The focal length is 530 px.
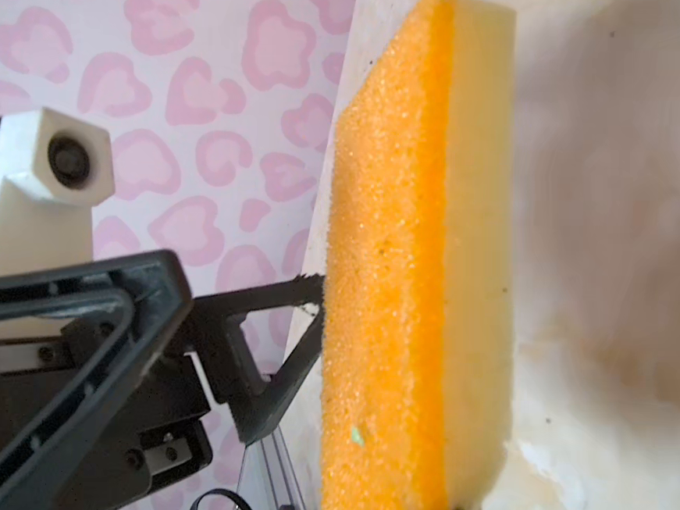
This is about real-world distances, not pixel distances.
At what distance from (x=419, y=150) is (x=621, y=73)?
0.11 meters

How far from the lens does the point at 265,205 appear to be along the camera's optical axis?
2.047ft

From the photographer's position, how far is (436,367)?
86mm

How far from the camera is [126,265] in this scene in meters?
0.14

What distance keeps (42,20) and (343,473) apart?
560 mm

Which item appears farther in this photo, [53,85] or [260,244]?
[260,244]

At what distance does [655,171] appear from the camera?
14.4cm

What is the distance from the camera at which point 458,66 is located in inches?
3.67

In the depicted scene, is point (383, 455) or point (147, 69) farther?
point (147, 69)

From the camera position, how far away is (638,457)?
13.7cm

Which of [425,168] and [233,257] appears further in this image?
[233,257]

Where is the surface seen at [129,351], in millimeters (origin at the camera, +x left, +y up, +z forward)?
(48, -21, 135)

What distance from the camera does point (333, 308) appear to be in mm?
147

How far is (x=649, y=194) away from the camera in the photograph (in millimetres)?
146

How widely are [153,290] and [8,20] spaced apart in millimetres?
518

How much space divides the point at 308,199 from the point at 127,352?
50.6cm

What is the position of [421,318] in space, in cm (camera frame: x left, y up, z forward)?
(-1.5, -1.0, 8.8)
